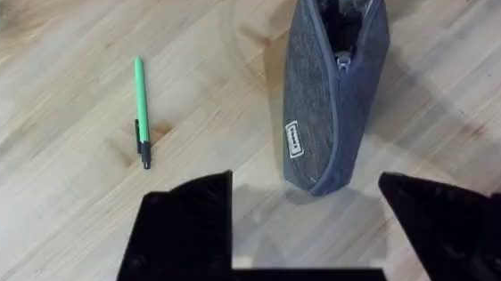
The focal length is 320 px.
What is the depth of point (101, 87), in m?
0.417
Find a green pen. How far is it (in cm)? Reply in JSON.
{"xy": [141, 111], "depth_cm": 39.9}
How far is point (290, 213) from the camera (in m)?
0.371
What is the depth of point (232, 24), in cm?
42.1
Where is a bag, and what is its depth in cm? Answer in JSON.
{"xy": [332, 107], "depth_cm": 29.6}
